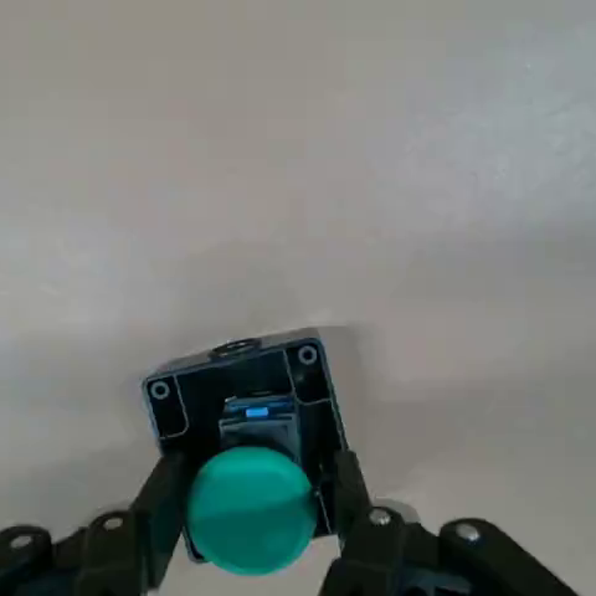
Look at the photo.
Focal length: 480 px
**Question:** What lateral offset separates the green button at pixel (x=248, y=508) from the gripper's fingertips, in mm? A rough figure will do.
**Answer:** 3 mm to the left

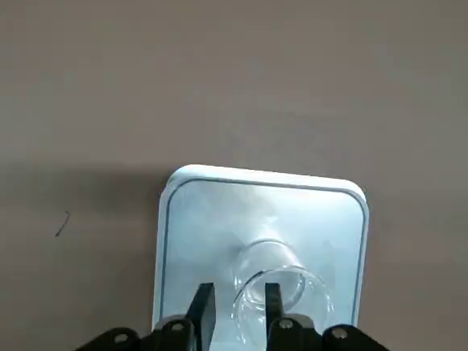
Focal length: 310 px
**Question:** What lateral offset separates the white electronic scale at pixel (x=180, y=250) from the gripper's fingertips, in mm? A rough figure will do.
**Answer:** 43 mm to the left

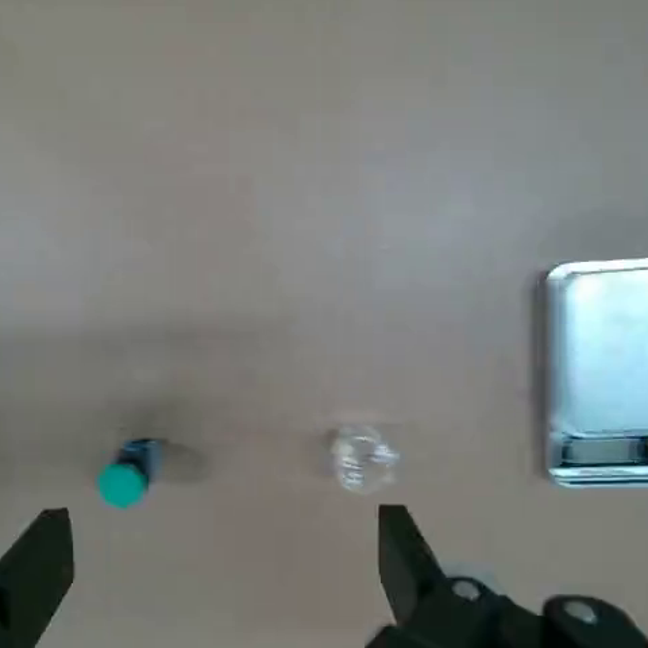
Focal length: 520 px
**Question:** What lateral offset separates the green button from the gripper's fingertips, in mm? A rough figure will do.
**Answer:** 103 mm to the left

